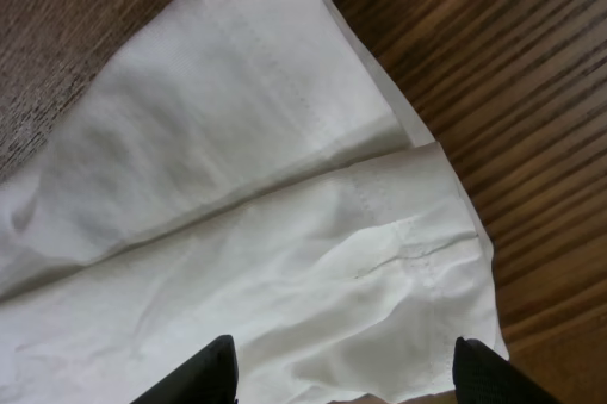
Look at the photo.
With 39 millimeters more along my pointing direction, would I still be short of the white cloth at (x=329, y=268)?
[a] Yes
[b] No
[a] Yes
